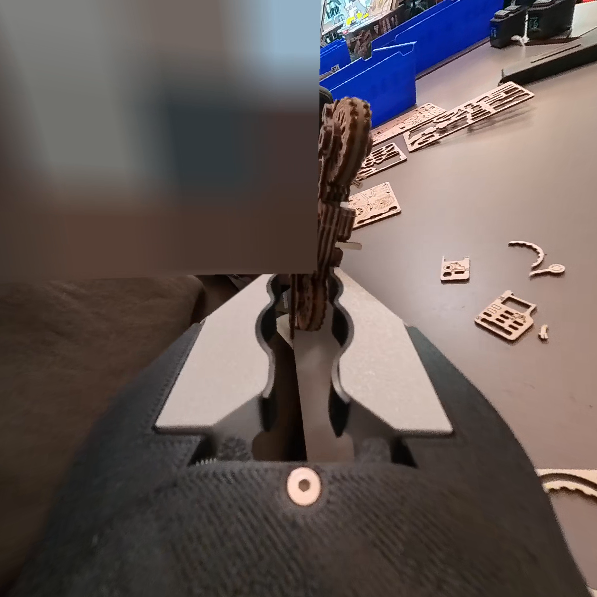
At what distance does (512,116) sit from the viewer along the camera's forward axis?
38.2 cm

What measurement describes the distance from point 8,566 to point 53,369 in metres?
0.082

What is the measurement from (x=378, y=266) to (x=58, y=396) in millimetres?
269

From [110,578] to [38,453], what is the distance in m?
0.137

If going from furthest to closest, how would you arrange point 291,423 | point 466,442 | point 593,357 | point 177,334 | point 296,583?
point 177,334
point 291,423
point 593,357
point 466,442
point 296,583

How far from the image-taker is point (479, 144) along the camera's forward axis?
37.0 centimetres

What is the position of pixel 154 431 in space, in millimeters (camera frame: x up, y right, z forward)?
(-30, -32, 64)

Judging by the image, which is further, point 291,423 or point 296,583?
point 291,423

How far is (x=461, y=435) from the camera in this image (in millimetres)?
62

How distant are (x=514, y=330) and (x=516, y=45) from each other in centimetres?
76.0

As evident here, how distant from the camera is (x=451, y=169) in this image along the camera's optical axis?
0.357 meters

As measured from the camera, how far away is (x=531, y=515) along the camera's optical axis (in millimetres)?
49

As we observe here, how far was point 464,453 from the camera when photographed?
0.058 metres

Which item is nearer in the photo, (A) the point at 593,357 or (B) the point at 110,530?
(B) the point at 110,530

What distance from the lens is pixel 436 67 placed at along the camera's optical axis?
72.1 cm

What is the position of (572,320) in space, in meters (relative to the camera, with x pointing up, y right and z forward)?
(-0.014, 0.179, 0.177)

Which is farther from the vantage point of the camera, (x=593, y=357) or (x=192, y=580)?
(x=593, y=357)

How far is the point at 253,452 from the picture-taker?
202 millimetres

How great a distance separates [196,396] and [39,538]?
116mm

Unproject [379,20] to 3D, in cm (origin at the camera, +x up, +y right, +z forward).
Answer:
(88.1, 26.1, 86.0)

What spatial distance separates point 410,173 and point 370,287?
9.07 inches

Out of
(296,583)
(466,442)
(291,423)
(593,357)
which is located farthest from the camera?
(291,423)

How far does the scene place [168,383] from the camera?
75 mm
